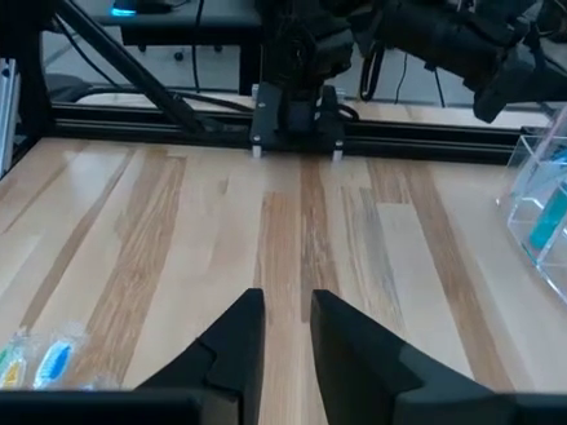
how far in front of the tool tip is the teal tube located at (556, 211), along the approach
29.2 cm
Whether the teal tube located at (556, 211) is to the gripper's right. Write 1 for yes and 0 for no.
1
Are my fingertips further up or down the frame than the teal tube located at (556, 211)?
down
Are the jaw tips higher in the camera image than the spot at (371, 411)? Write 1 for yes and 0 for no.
1
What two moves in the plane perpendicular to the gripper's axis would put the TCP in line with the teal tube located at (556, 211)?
28.7 cm right / 6.6 cm down
